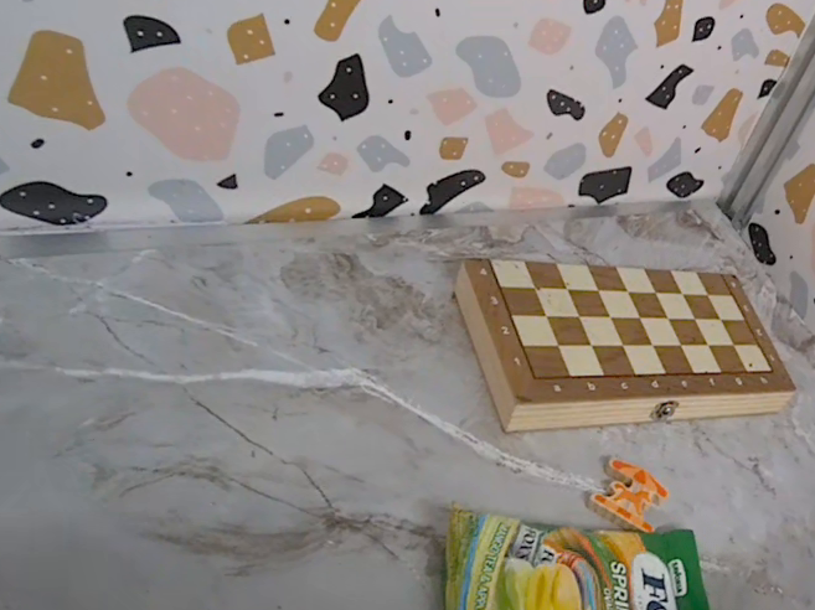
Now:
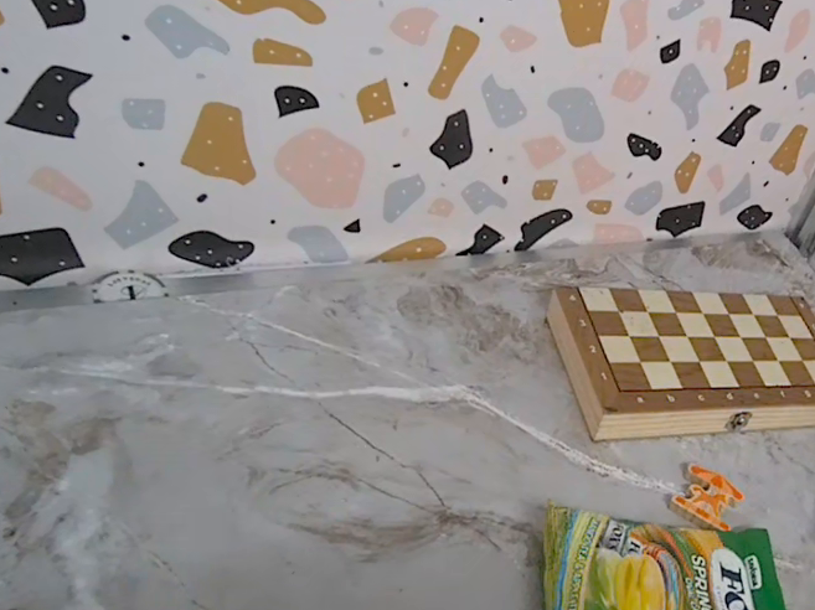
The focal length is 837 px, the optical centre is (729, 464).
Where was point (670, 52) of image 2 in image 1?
[595, 2]
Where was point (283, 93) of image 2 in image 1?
[134, 24]
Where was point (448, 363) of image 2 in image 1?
[339, 343]
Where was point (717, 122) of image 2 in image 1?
[646, 81]
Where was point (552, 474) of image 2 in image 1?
[457, 470]
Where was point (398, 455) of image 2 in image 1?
[278, 449]
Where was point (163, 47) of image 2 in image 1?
out of view
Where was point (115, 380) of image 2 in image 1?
out of view
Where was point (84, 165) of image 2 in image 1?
out of view
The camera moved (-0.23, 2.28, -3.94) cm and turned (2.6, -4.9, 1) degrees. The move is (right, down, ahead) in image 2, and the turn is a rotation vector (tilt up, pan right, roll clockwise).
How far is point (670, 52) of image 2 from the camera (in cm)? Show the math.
Same point in image 1: (595, 2)
Lens distortion: small, but non-square pixels can throw off triangulation
Depth by eye ≈ 66.0 cm
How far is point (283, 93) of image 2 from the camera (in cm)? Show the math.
Same point in image 1: (134, 24)
Lens distortion: small, but non-square pixels can throw off triangulation
Depth by eye ≈ 51.8 cm
